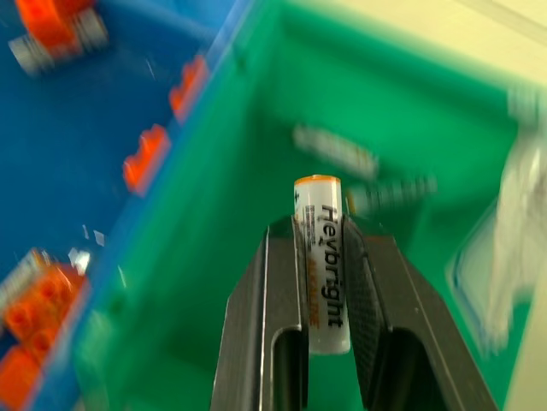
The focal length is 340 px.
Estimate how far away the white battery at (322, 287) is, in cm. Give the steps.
Actual span ≈ 4.8 cm
Edges: (316, 175), (326, 353)
Apparent span = √((326 − 316)² + (353 − 175)²) = 178 px
Distance = focal length × actual span / apparent span = 340 × 4.8 / 178 = 9.2 cm
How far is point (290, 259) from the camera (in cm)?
7.1
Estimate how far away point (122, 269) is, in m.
0.10
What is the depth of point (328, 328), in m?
0.09
